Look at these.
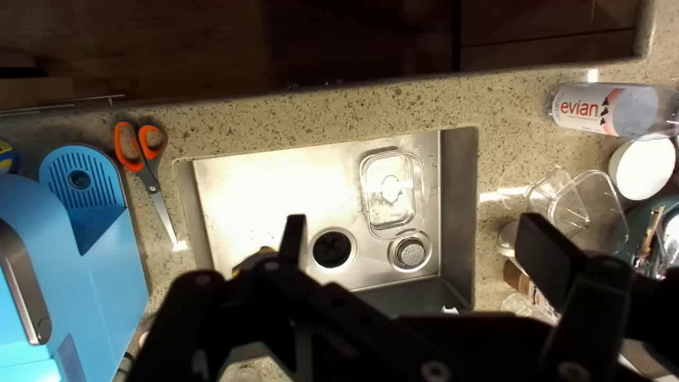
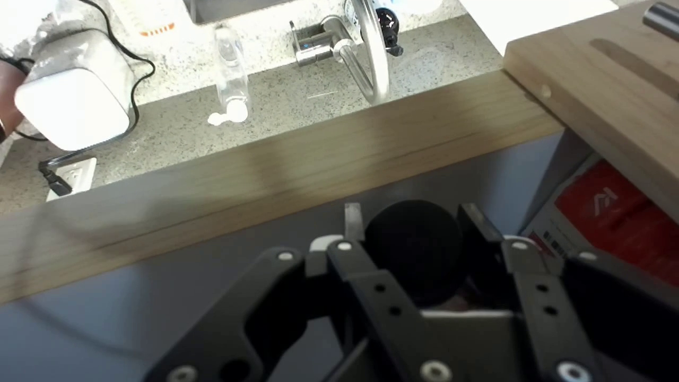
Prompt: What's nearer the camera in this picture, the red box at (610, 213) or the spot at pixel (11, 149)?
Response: the red box at (610, 213)

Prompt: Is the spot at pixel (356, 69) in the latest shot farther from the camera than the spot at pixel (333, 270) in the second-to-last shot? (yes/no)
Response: no

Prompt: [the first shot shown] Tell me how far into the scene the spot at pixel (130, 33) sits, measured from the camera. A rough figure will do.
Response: 1274 mm

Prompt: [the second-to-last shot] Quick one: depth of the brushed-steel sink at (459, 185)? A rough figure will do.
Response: 804 mm

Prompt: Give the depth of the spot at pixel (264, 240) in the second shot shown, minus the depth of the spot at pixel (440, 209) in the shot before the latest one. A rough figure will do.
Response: -702 mm

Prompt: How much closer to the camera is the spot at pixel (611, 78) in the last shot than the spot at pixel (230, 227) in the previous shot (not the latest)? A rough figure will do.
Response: 600 mm

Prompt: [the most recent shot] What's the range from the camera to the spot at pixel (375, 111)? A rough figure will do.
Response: 241 mm

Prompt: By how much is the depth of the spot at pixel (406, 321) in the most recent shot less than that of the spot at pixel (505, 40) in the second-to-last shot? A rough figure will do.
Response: 1087 mm

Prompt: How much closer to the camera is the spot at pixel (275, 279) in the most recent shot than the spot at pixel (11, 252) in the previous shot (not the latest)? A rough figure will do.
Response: 205 mm

